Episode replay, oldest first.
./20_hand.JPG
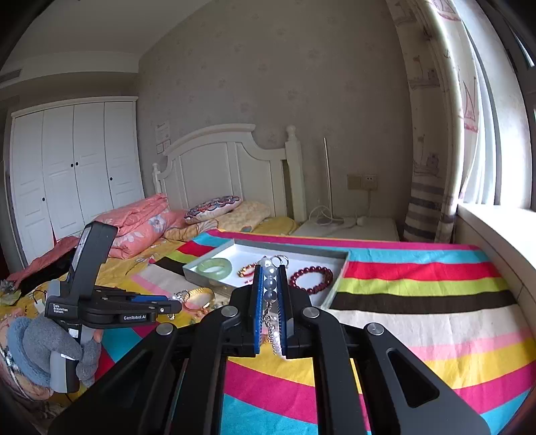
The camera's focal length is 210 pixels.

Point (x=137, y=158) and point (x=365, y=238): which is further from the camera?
Point (x=137, y=158)
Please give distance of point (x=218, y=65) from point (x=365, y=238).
Around 1.60 m
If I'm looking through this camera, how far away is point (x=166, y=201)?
Around 1.35 m
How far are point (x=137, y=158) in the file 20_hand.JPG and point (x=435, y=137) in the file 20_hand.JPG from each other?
Around 2.74 m
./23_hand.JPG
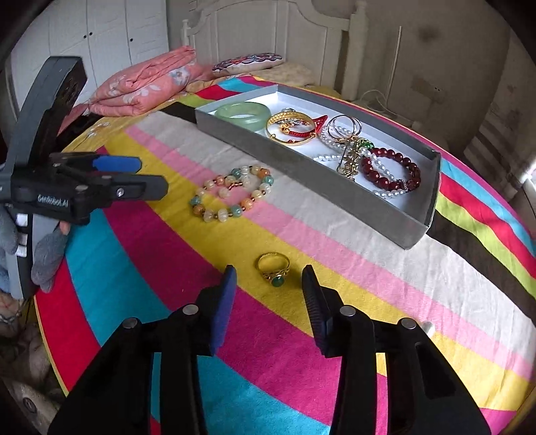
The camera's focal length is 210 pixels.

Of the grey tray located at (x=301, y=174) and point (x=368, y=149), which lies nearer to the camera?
The grey tray located at (x=301, y=174)
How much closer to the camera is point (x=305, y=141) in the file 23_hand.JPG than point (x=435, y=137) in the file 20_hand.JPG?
0.33 m
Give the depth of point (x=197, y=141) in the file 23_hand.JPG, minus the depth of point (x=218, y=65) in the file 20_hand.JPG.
-1.02 m
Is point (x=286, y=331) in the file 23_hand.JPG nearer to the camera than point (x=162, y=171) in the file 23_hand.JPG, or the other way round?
Point (x=286, y=331) in the file 23_hand.JPG
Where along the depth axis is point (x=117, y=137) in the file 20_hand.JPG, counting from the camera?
Around 1.78 m
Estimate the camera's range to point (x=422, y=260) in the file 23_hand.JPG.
Around 0.13 m
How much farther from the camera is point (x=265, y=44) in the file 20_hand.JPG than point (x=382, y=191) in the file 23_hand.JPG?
0.87 m
